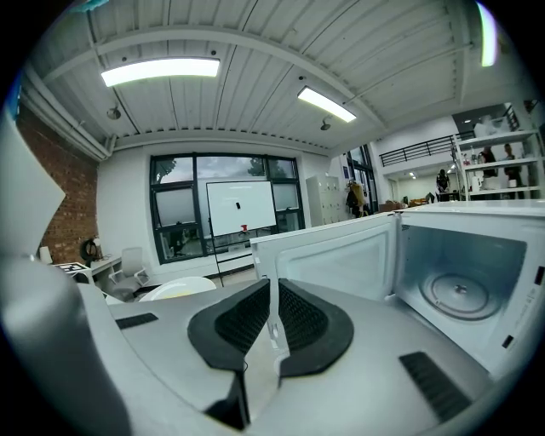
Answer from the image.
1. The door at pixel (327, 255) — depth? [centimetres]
23.0 centimetres
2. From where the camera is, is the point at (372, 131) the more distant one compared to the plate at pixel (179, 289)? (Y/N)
Y
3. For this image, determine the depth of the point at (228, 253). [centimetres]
249.2 centimetres
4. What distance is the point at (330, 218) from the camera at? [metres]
3.016 metres
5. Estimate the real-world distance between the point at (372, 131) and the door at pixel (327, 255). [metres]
3.817 metres
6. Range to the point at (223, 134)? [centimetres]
226.2 centimetres
